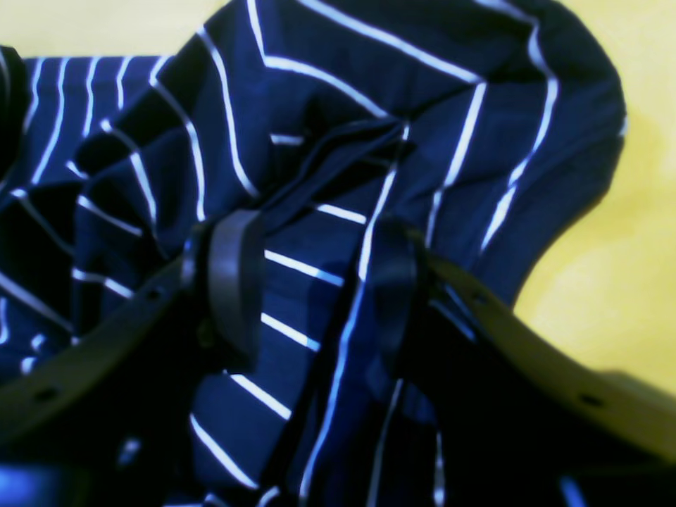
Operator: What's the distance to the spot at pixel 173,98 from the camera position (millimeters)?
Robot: roughly 145 millimeters
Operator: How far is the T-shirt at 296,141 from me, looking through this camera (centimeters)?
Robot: roughly 13.5 centimeters
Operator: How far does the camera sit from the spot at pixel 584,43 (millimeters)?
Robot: roughly 124 millimeters
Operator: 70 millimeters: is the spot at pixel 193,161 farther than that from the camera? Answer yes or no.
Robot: yes
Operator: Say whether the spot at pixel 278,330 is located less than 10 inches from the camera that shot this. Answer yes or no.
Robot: yes
